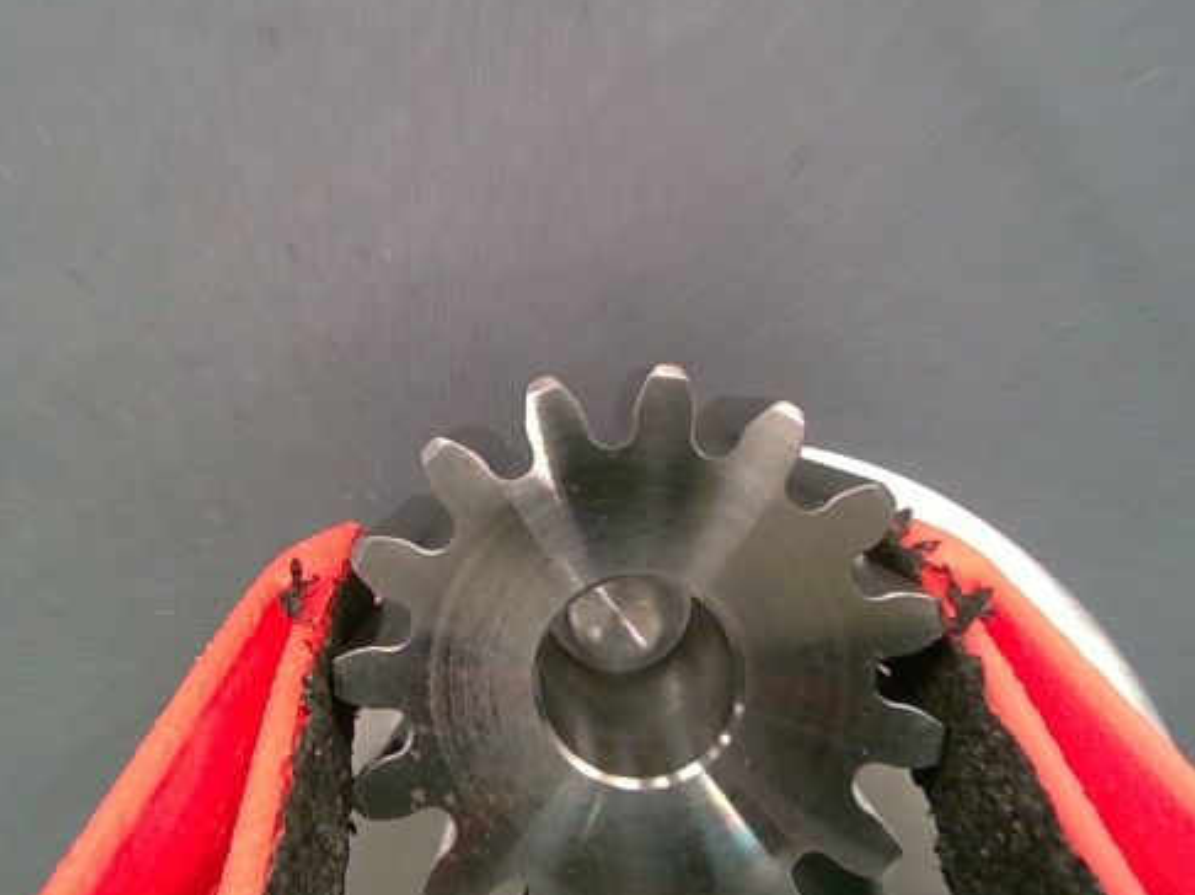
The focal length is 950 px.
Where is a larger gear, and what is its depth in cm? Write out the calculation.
Position in the image: (603, 775)
Opposite edges: (399, 639), (935, 639)
Size in the image = 935 − 399 = 536 px
True size ≈ 4.2 cm
Distance from the camera = focal length × true size ÷ size in the image = 950 × 4.2 ÷ 536 = 7.4 cm
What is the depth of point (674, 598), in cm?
7.9
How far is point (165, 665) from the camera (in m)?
0.133
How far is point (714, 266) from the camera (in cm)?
13.6
